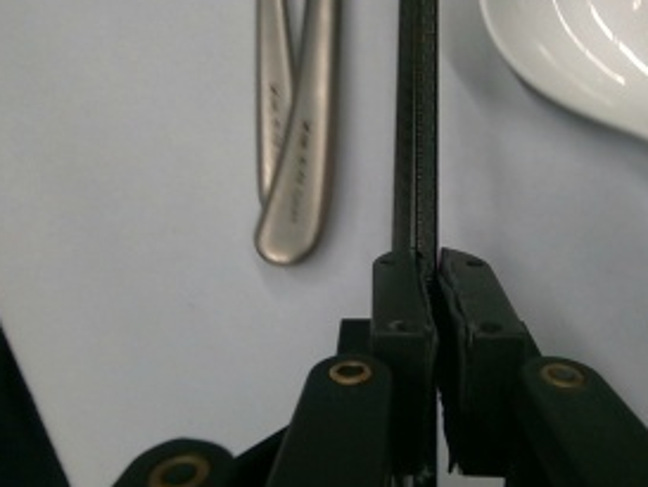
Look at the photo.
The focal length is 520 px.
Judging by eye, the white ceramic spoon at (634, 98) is 0.12 m from the camera.
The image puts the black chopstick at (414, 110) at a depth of 0.09 m.
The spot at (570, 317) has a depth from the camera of 0.13 m.
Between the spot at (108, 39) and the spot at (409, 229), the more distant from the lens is the spot at (108, 39).
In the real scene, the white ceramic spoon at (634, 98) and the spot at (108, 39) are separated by 0.15 m, point to point.
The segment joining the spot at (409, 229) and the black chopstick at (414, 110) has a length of 0.02 m.
